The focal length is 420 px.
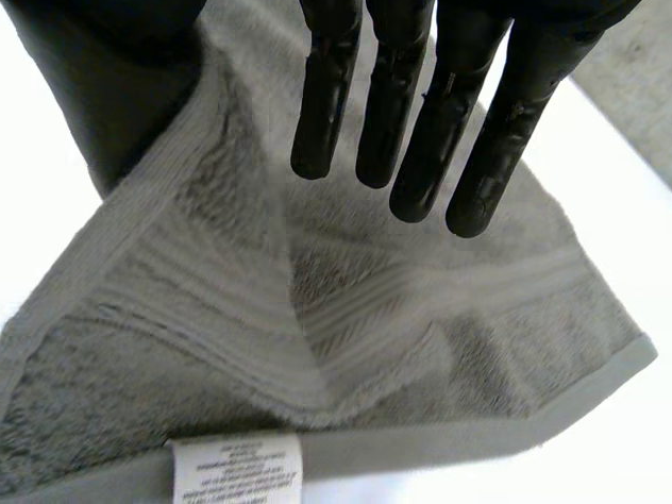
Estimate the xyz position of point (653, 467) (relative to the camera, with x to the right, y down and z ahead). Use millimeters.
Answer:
(198, 134, 262)

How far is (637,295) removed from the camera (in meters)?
0.37

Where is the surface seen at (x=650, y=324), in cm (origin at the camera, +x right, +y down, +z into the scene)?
(26.4, 6.1, 35.1)

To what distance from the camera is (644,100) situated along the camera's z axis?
1.817 feet

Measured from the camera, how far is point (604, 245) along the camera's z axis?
389mm

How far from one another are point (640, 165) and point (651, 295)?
263 mm

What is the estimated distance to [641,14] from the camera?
527mm

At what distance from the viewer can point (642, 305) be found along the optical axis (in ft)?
1.19

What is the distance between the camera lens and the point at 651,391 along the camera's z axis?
0.30 m

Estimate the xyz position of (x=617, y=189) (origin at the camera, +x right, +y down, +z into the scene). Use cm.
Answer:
(32.1, -7.1, 47.6)

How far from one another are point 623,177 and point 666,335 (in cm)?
23.3

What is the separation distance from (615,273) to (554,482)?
0.744 feet

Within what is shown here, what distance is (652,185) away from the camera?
0.54m

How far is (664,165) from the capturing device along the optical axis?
56.5 cm

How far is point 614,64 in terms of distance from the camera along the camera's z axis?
0.56m
